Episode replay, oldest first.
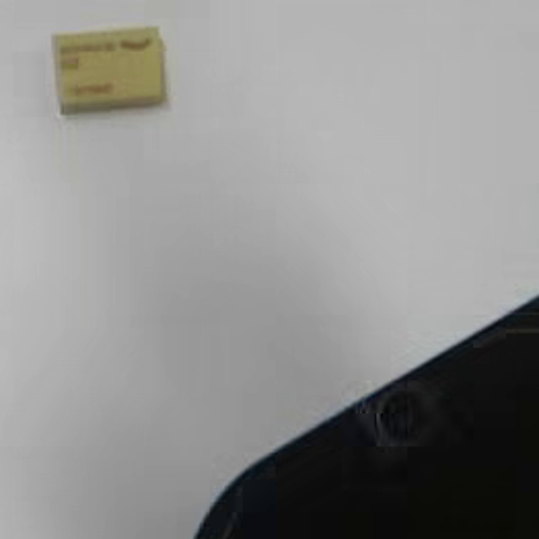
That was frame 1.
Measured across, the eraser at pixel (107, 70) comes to 2 centimetres.
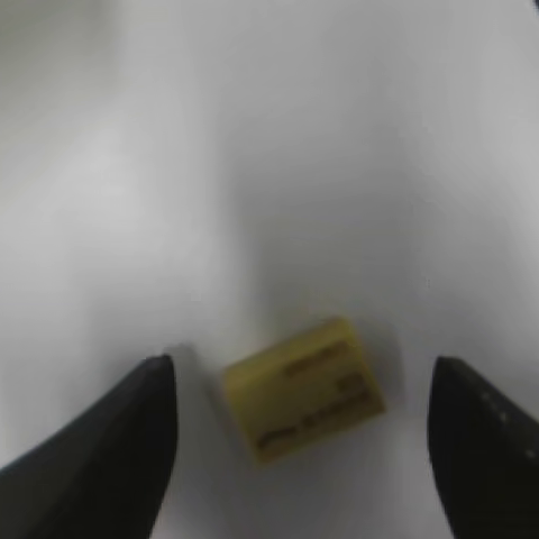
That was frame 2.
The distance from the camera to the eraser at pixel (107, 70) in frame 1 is 30 centimetres.
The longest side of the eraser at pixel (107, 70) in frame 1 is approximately 3 centimetres.
